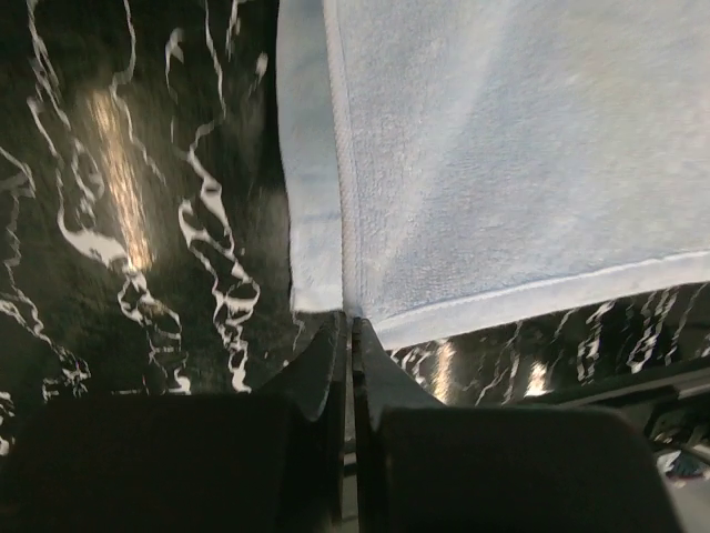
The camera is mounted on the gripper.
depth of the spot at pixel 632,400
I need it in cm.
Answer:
41.3 cm, roughly.
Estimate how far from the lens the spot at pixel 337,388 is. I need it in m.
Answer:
Estimated at 0.084 m.
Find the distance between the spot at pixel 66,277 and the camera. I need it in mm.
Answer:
It's roughly 219 mm from the lens.
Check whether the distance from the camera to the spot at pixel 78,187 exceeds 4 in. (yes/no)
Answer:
Yes
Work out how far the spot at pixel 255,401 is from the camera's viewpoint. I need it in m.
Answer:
Around 0.035 m.
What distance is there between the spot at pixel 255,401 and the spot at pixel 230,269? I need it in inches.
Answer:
8.6 in or so.
